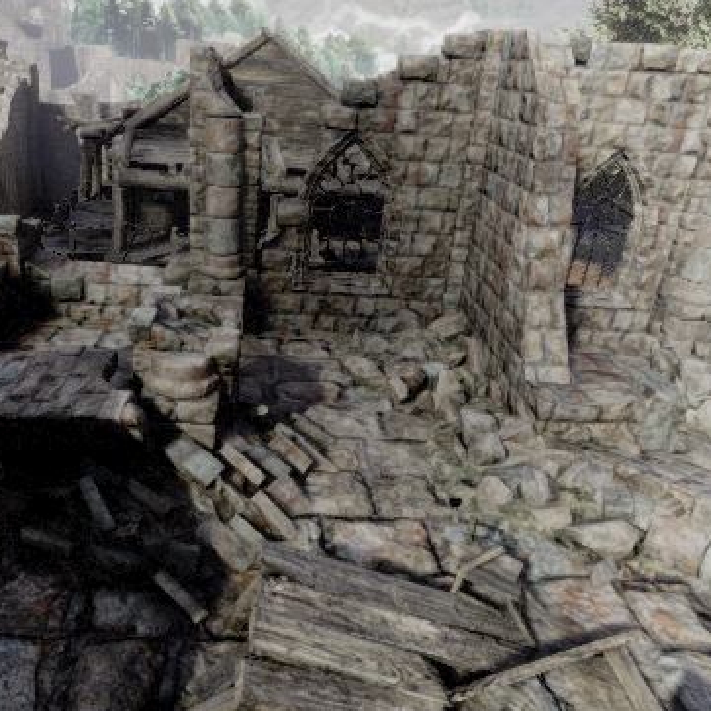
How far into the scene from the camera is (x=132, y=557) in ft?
21.4

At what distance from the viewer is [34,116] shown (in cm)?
3165

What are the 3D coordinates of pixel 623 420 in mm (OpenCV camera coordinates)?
(3807, 913, 9434)

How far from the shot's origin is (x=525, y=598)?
712 centimetres

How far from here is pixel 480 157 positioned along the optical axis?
12306 mm

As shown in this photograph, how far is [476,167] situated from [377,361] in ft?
14.0

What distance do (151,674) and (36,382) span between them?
12.6ft

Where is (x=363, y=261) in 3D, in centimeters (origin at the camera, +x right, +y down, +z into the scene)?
(17, -290, 1920)

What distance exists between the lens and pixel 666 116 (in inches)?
499

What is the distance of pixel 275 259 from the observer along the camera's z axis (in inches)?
504

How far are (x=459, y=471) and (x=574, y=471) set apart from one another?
151cm

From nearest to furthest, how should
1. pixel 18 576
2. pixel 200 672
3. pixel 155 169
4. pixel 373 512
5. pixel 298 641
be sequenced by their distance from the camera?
pixel 298 641, pixel 200 672, pixel 18 576, pixel 373 512, pixel 155 169

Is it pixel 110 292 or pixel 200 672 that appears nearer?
pixel 200 672

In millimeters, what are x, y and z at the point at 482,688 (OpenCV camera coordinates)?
(995, 2664, 5213)

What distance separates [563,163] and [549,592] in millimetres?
6377

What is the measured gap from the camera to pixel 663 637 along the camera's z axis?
6886mm

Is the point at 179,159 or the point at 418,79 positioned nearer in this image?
the point at 418,79

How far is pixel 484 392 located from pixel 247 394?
13.7ft

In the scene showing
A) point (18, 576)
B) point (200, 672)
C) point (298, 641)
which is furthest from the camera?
point (18, 576)

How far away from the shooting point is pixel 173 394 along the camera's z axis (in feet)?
25.0

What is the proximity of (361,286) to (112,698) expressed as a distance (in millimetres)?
9496

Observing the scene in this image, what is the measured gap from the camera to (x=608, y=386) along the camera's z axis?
32.4 feet

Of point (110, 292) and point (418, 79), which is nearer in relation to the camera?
point (418, 79)
